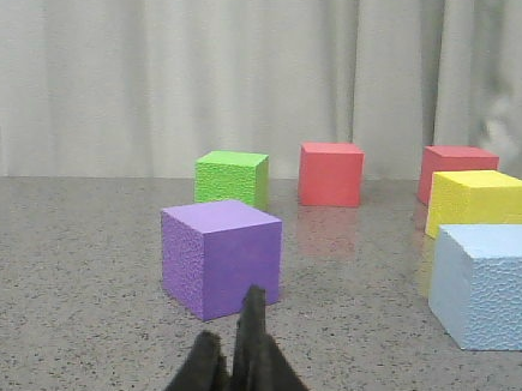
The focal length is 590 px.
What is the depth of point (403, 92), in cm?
74.2
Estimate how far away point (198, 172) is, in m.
0.563
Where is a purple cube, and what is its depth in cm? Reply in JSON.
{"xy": [222, 246], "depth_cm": 36.2}
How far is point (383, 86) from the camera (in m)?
0.735
